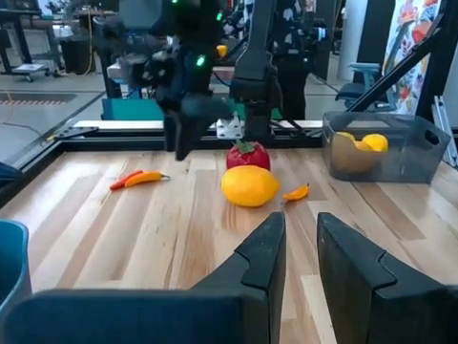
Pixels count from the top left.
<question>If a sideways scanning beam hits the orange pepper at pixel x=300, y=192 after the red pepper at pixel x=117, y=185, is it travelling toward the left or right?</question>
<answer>Right.</answer>
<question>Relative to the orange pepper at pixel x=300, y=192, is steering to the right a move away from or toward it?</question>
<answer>Toward.</answer>
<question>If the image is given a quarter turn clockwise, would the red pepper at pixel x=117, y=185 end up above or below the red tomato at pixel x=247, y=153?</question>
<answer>Above.</answer>
